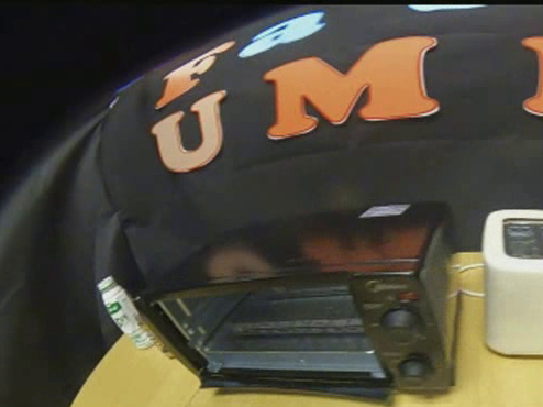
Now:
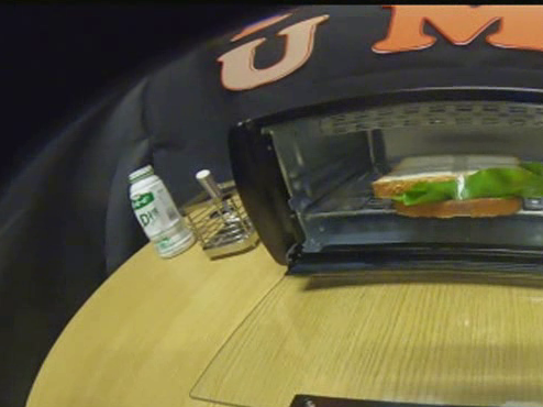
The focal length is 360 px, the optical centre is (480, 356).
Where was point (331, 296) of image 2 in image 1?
[229, 400]
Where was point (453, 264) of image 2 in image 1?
[283, 385]
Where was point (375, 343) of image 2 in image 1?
out of view
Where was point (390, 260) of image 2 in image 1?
[252, 381]
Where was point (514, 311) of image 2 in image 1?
out of view
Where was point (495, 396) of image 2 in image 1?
out of view
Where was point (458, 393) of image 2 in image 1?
out of view
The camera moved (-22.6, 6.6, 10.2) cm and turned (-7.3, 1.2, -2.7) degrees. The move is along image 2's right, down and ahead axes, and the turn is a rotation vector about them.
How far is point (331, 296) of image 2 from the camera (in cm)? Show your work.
Match in image 1: (229, 400)
Lens distortion: too large to triangulate
Estimated depth ≈ 30.0 cm
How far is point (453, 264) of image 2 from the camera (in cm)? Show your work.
Match in image 1: (283, 385)
Lens distortion: too large to triangulate
Estimated depth ≈ 28.6 cm
